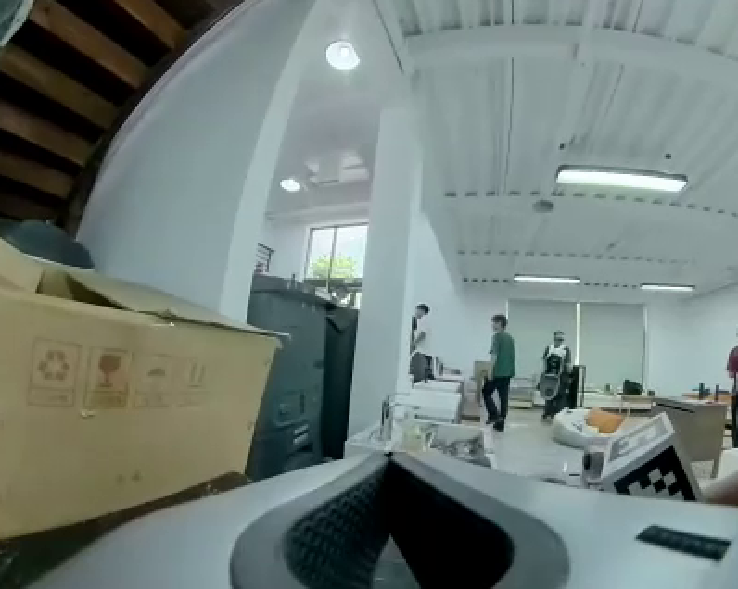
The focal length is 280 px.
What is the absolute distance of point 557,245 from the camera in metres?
3.94

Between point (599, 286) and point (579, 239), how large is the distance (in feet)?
2.70

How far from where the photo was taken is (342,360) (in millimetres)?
1594

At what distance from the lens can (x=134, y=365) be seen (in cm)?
27.0

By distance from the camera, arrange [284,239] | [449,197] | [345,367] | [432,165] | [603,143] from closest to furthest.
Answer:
[345,367]
[603,143]
[432,165]
[449,197]
[284,239]

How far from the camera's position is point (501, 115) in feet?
6.34

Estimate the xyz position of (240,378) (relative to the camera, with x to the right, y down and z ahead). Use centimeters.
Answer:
(-21.4, 13.7, 42.7)

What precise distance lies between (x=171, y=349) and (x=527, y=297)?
15.320 ft

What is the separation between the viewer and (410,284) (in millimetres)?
1507

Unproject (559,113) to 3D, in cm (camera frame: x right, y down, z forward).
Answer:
(145.1, -144.6, 174.2)

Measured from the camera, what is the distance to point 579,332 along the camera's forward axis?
362.3cm

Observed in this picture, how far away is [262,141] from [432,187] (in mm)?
2506

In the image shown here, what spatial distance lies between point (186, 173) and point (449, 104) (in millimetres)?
1970

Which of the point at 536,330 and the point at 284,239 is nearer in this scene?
the point at 536,330

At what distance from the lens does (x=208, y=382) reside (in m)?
0.37

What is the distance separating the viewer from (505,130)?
2076 millimetres

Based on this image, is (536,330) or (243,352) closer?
(243,352)

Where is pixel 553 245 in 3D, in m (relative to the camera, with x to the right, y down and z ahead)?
(2.919, -0.832, 3.960)

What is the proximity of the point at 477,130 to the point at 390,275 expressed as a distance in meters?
1.71

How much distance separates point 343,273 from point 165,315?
12.857ft

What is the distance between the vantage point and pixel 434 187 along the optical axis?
300.7 centimetres

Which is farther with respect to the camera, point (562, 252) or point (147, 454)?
point (562, 252)

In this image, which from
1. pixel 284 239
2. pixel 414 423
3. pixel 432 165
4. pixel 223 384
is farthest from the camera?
pixel 284 239
